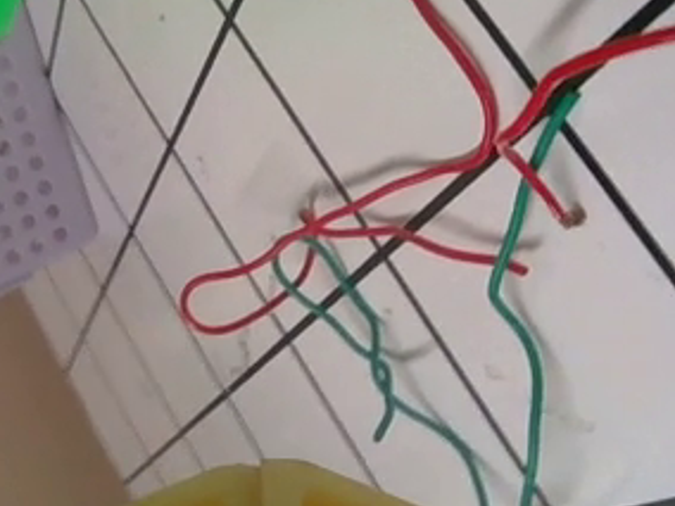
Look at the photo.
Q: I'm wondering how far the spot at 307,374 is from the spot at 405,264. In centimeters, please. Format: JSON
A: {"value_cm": 10.9}
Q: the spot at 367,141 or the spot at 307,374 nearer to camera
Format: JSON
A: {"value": "spot at 367,141"}
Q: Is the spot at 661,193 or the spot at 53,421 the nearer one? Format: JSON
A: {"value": "spot at 661,193"}
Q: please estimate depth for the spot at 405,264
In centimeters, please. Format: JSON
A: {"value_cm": 31.0}
